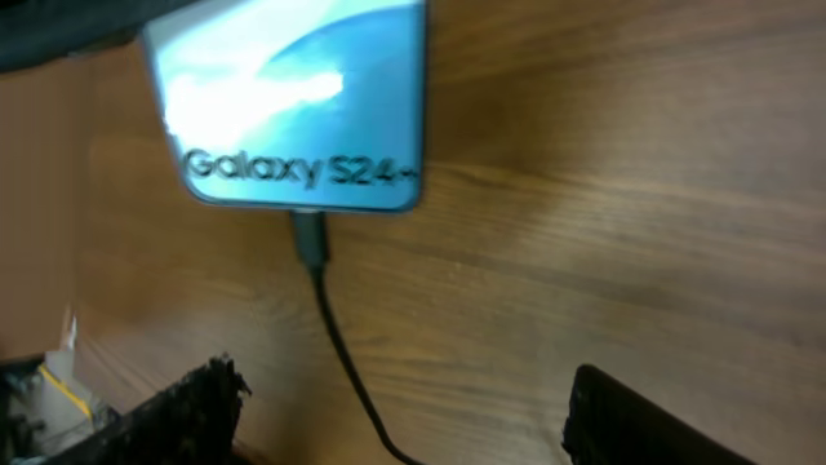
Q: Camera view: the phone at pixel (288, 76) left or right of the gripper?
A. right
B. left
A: B. left
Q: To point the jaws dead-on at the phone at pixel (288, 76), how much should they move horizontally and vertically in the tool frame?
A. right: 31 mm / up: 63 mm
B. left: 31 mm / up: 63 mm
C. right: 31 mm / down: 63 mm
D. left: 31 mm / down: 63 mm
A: B. left: 31 mm / up: 63 mm
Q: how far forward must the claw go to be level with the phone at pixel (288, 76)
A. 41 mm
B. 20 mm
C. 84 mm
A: A. 41 mm
